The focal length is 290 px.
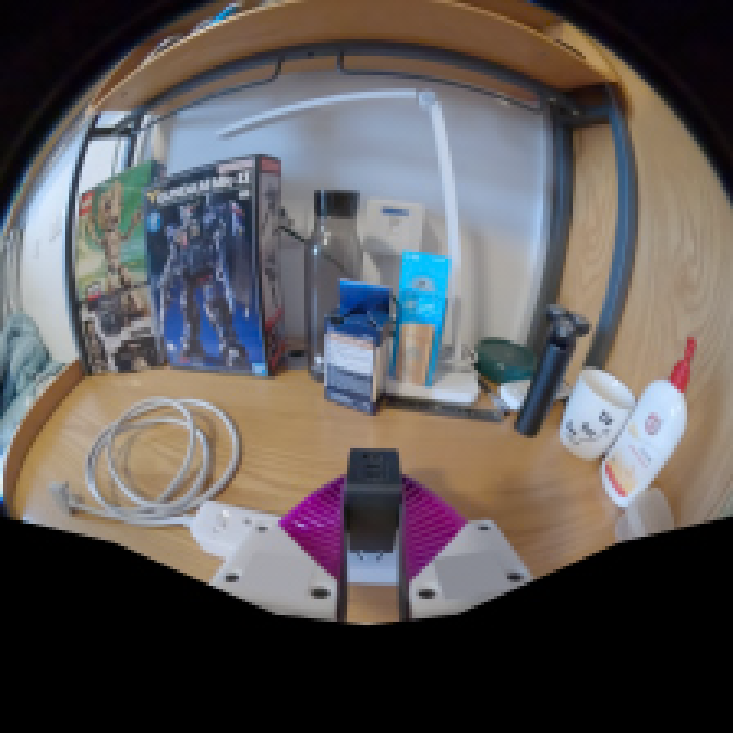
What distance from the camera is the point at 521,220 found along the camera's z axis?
42.3 centimetres

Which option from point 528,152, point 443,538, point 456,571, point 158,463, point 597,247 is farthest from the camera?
point 528,152

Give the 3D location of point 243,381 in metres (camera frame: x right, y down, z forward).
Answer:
(-0.179, 0.023, 0.389)

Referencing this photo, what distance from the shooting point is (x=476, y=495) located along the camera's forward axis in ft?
0.800

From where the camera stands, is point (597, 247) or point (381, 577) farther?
point (597, 247)

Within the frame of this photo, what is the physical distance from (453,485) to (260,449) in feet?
0.663

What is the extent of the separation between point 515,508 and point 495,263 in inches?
16.48

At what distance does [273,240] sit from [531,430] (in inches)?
16.29

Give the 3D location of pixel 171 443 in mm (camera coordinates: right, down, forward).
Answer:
(-227, 90, 266)

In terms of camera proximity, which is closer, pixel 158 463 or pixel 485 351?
pixel 158 463

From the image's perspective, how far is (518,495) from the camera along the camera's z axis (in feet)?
0.785

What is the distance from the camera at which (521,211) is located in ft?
1.355

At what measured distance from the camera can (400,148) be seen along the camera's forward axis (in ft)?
1.229

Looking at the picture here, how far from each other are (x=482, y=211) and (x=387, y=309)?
29.8 centimetres

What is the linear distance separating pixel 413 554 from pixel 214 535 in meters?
0.165

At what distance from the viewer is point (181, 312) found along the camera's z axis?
34.1 centimetres

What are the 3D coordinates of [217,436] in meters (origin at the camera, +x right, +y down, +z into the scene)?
(-0.171, 0.081, 0.288)

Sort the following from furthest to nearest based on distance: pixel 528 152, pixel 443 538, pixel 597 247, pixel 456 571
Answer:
pixel 528 152
pixel 597 247
pixel 443 538
pixel 456 571

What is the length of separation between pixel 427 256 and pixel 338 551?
0.285 m

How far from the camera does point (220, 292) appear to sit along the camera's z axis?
32.6cm

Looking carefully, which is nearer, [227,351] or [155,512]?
[155,512]

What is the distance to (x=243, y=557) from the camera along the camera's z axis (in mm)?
71

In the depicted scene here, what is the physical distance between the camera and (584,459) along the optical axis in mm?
270
